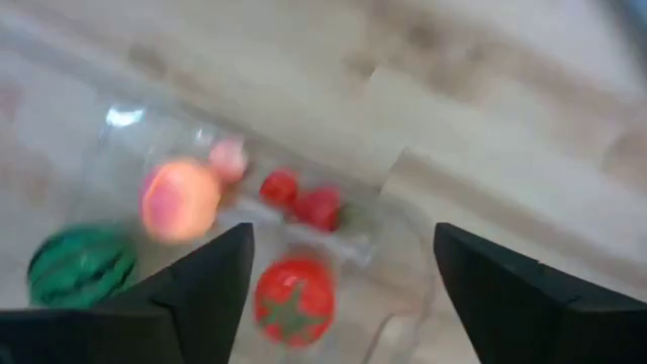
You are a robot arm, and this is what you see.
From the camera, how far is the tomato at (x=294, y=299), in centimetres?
The distance between the lens and the tomato at (x=294, y=299) is 19.7 cm.
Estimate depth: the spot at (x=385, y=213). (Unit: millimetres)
The spot at (x=385, y=213) appears at a camera distance of 242 mm.
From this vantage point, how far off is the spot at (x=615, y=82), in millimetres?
Measured from the camera, the spot at (x=615, y=82) is 225 mm away.
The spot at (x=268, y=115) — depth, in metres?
The distance between the lens and the spot at (x=268, y=115) is 0.246 m.
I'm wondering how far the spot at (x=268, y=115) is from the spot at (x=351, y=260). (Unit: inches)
Measured in 3D, the distance from the spot at (x=351, y=260) to the spot at (x=268, y=115) is 4.9 in.
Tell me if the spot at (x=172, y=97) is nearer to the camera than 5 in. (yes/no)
no
